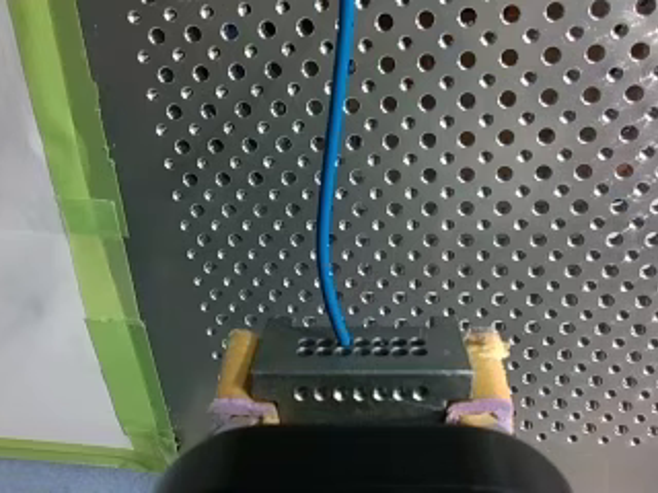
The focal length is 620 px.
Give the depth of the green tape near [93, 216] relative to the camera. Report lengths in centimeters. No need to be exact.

About 38 centimeters.

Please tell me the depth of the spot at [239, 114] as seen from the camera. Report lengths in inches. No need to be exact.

About 13 inches.

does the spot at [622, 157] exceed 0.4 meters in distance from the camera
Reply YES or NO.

NO.

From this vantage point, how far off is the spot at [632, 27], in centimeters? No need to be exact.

About 28 centimeters.

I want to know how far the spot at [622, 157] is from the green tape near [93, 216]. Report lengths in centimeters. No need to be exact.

About 30 centimeters.

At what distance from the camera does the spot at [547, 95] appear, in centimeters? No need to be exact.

About 31 centimeters.

